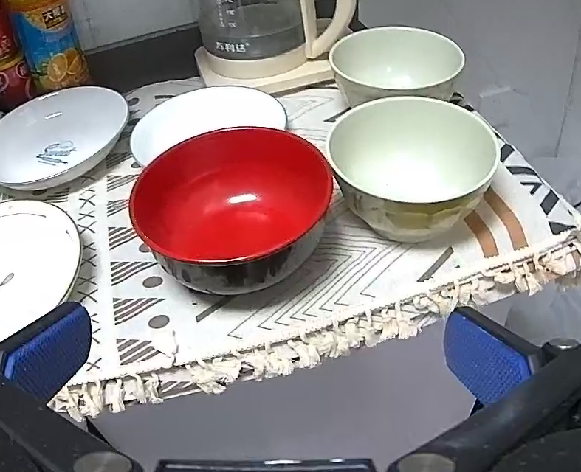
Operator: What depth does the camera see the patterned cloth at pixel (310, 294) at in mm? Number only.
Robot: 450
Operator: Identify whichever of the red bowl at pixel (232, 202) and the surface at (480, 80) lies farther from the camera.
Robot: surface at (480, 80)
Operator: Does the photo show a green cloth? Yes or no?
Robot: no
Operator: what's the real distance the surface at (545, 92) to the surface at (531, 98)
(Unit: mm) Number only.
Robot: 41
